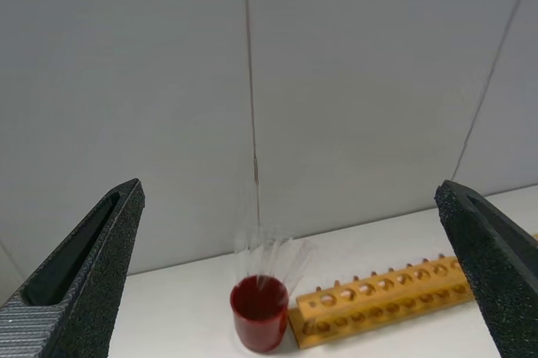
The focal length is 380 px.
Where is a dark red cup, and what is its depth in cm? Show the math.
Pixel: (259, 297)
Edge pixels: (259, 275), (259, 352)
Span in pixels = 352 − 275 = 77 px
True span ≈ 11.0 cm
Depth = focal length × true span / span in pixels = 380 × 11.0 / 77 = 54.3 cm
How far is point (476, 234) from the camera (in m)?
0.100
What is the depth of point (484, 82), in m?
0.605
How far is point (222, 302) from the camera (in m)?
0.628
